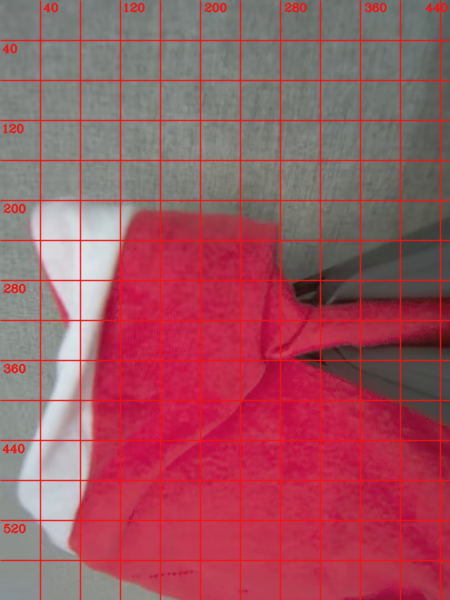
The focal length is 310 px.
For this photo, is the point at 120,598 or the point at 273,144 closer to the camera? The point at 273,144
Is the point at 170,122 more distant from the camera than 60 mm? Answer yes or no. Yes
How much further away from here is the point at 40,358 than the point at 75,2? 59 mm
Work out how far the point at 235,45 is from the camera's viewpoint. 92 mm
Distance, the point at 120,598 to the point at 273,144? 340 mm
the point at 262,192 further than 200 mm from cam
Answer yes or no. No
